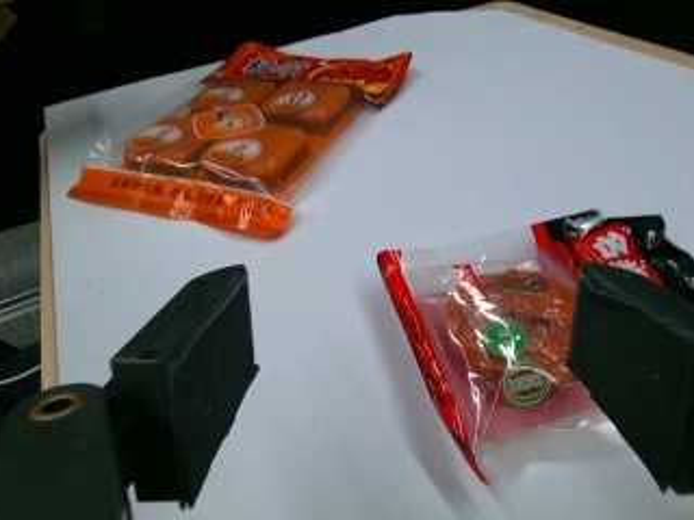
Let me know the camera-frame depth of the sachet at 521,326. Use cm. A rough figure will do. Approx. 19 cm.
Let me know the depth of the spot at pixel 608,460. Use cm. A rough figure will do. Approx. 17 cm.
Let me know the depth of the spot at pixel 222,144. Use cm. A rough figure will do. Approx. 33 cm.
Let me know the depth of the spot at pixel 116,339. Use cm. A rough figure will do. Approx. 24 cm.
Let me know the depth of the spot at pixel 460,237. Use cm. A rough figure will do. Approx. 26 cm.
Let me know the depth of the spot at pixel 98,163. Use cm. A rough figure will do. Approx. 35 cm.
